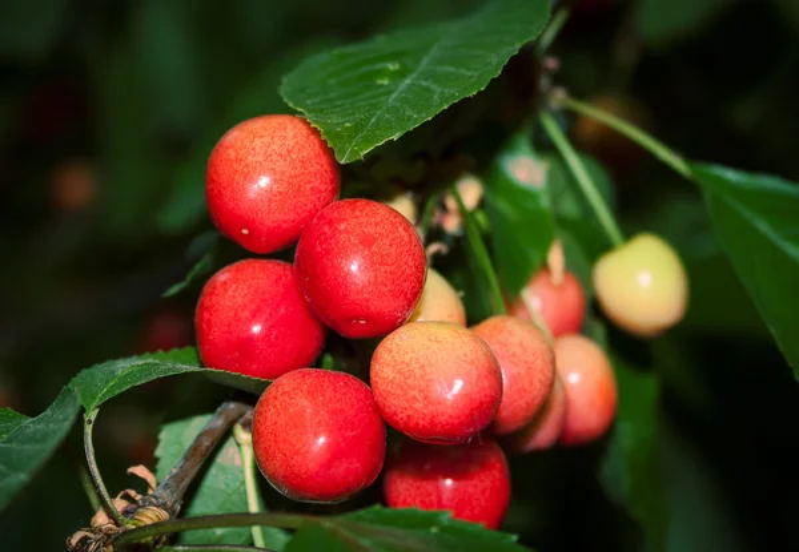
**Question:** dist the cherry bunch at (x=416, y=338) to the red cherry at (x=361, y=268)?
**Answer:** It comes to 13 millimeters.

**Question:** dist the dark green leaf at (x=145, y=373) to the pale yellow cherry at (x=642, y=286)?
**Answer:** It comes to 100 millimeters.

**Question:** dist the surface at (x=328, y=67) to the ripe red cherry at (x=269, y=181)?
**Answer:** It comes to 38 millimeters.

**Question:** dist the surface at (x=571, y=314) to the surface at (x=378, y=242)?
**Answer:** It comes to 67 millimeters.

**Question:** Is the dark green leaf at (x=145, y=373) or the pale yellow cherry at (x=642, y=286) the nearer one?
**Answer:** That would be the dark green leaf.

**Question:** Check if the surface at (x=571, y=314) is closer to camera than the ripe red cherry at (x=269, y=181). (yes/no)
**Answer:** no

